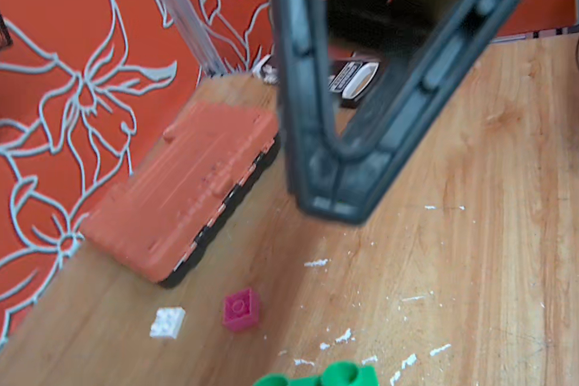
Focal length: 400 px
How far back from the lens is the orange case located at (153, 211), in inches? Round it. It's 20in away.
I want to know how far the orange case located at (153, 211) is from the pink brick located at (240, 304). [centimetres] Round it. That's roughly 18cm.
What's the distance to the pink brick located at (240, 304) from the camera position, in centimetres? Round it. It's roughly 42cm from the lens.
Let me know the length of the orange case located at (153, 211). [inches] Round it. Best guess, 10in.
